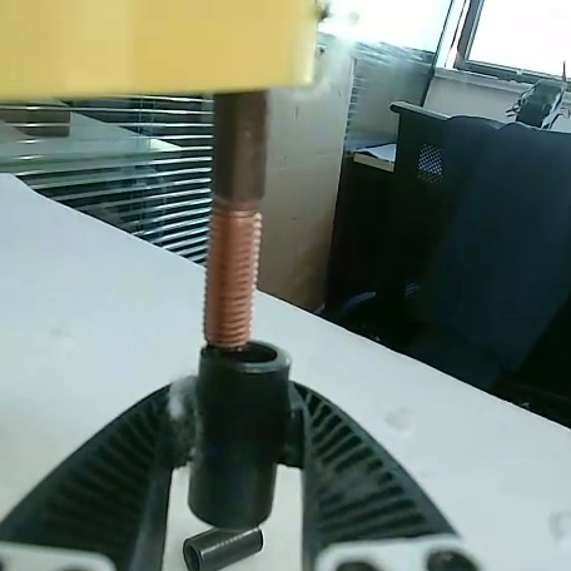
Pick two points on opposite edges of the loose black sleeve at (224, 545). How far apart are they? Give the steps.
True size ≈ 3.9 cm
Edge pixels: (185, 562), (261, 531)
Size in pixels = √((261 - 185)² + (562 - 531)²) = 82 px
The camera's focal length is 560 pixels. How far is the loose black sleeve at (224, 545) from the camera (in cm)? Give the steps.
Depth = focal length · true size / size in pixels = 560 · 3.9 / 82 = 26.6 cm
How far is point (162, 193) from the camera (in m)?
1.25
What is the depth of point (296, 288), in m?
1.88
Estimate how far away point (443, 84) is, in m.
2.50
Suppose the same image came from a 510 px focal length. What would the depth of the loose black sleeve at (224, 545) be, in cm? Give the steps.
Depth = focal length · true size / size in pixels = 510 · 3.9 / 82 = 24.3 cm
